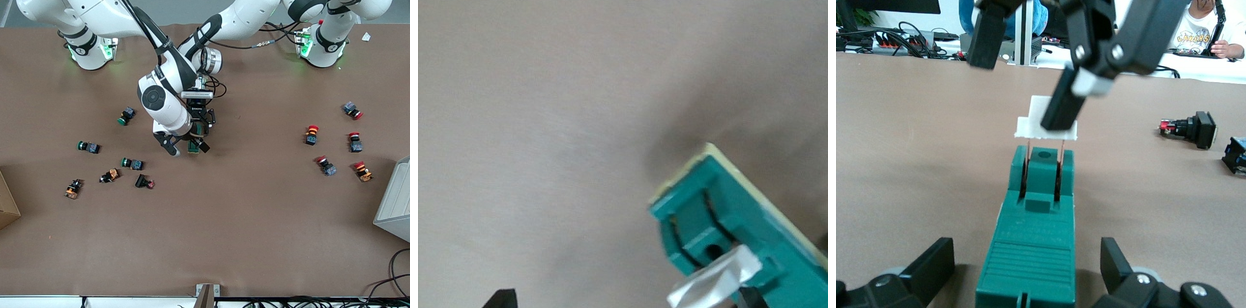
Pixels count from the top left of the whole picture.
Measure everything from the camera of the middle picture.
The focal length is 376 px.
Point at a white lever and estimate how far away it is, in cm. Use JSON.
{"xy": [713, 283], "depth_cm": 15.6}
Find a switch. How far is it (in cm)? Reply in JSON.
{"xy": [766, 253], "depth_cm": 16.5}
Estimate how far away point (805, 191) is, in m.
0.198
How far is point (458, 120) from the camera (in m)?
0.223
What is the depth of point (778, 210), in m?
0.200
